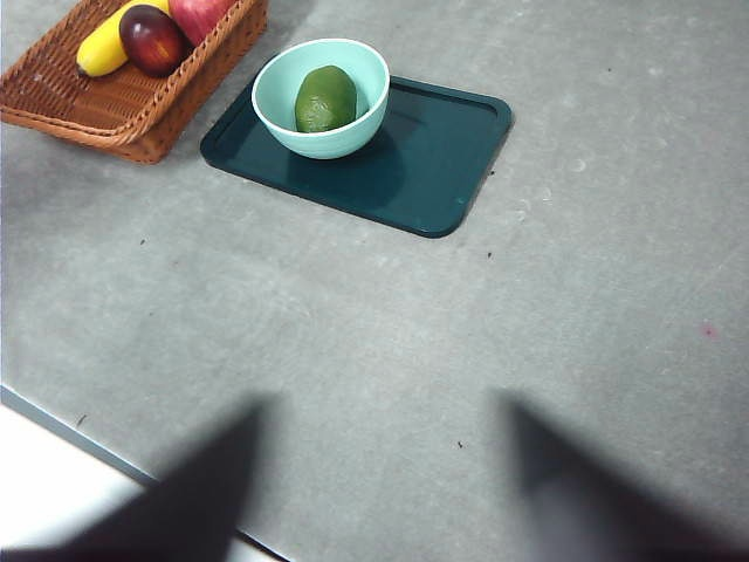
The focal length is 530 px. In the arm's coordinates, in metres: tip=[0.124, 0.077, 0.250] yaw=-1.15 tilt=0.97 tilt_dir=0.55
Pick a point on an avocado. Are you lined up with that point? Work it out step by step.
Avocado: at (327, 98)
Where the gripper would land if lowered vertically: (454, 545)
Offset right in the image ≈ -0.082 m
Offset up in the image ≈ 0.335 m
Image right, in the arm's axes = (cos(yaw), sin(yaw)) = (cos(-1.15), sin(-1.15)) = (0.408, -0.913)
Image up, in the arm's axes = (-sin(yaw), cos(yaw)) = (0.913, 0.408)
Move = offset right × image right + offset up × image up = -0.082 × (0.408, -0.913) + 0.335 × (0.913, 0.408) = (0.272, 0.212) m
Goal = tip + move = (0.124, 0.077) + (0.272, 0.212) = (0.396, 0.289) m
Distance to move = √(0.272² + 0.212²) = 0.345 m
Lined up (within 0.02 m)? 0.345 ≥ 0.02, so no
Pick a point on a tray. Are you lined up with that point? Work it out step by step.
Tray: at (433, 163)
Where the gripper would land if lowered vertically: (454, 545)
Offset right in the image ≈ 0.002 m
Offset up in the image ≈ 0.304 m
Image right, in the arm's axes = (cos(yaw), sin(yaw)) = (cos(-1.15), sin(-1.15)) = (0.408, -0.913)
Image up, in the arm's axes = (-sin(yaw), cos(yaw)) = (0.913, 0.408)
Move = offset right × image right + offset up × image up = 0.002 × (0.408, -0.913) + 0.304 × (0.913, 0.408) = (0.278, 0.122) m
Goal = tip + move = (0.124, 0.077) + (0.278, 0.122) = (0.402, 0.199) m
Distance to move = √(0.278² + 0.122²) = 0.304 m
Lined up (within 0.02 m)? 0.304 ≥ 0.02, so no
